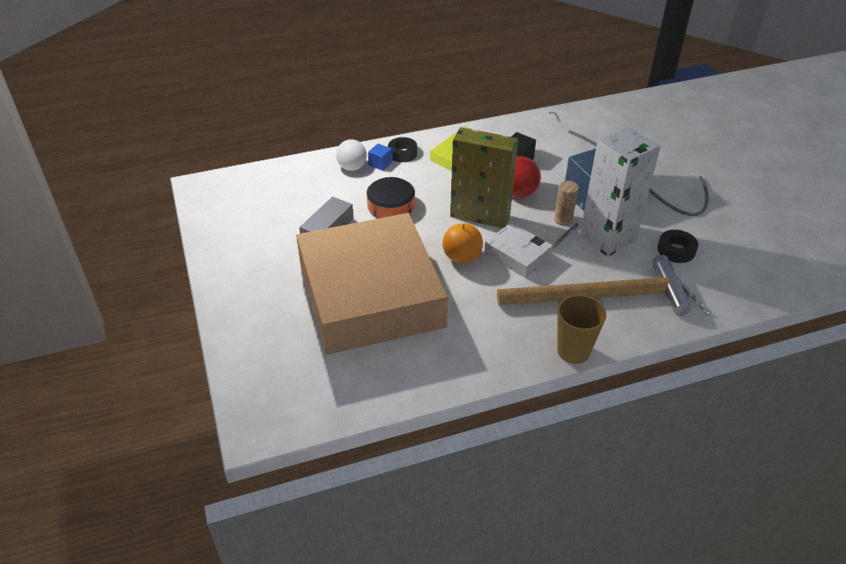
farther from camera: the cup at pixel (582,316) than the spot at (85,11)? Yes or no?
No
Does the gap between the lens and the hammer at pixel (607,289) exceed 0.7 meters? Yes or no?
Yes
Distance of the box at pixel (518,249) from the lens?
1.28 meters
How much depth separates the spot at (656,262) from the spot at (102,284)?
1.16 meters
